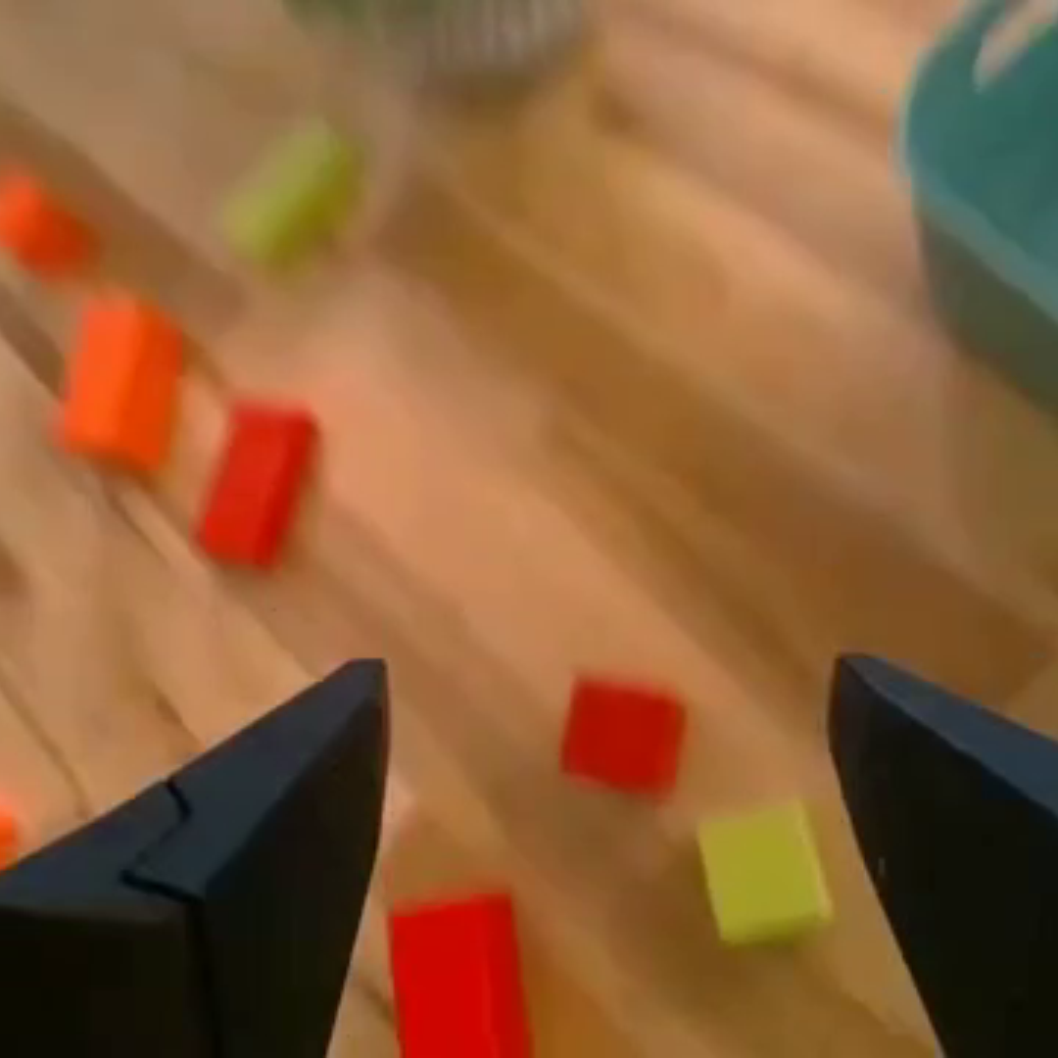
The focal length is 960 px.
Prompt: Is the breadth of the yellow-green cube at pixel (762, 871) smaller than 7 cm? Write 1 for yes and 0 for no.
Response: 1

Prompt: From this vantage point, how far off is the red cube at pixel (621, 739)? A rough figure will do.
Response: Around 27 cm.

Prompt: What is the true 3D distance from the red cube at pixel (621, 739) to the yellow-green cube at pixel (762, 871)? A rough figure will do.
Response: The distance is about 5 cm.

